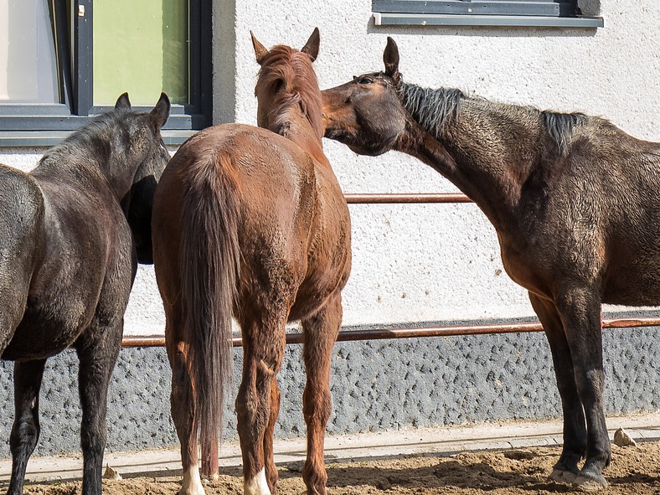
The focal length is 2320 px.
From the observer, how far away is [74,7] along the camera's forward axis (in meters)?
13.7

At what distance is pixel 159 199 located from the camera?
29.6ft

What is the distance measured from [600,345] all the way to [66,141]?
2968 mm

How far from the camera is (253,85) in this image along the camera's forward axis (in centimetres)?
1384

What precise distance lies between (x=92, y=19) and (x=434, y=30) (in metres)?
2.19

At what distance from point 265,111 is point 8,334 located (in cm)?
257

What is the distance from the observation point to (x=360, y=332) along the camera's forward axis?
12131 millimetres

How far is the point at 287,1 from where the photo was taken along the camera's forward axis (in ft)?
45.8

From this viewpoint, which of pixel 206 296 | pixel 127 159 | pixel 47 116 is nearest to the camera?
pixel 206 296

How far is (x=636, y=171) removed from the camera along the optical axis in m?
11.7

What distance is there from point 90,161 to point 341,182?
14.3 ft

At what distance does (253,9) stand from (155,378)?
7.54ft

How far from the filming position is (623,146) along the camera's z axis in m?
11.9

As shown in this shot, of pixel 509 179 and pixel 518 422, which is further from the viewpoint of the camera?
pixel 518 422

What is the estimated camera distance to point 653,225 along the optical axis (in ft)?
37.8

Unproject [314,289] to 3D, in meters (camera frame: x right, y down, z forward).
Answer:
(-0.06, 0.18, 9.71)

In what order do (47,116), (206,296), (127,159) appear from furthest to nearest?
(47,116), (127,159), (206,296)

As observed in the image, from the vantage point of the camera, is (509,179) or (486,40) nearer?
(509,179)

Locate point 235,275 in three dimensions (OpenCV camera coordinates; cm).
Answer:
(-35, 11, 863)

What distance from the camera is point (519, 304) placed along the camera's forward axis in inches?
594

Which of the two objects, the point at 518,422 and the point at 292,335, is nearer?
the point at 292,335

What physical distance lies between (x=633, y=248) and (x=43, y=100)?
3.96 m

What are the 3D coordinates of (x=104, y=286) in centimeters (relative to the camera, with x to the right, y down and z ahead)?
(-91, 16, 942)
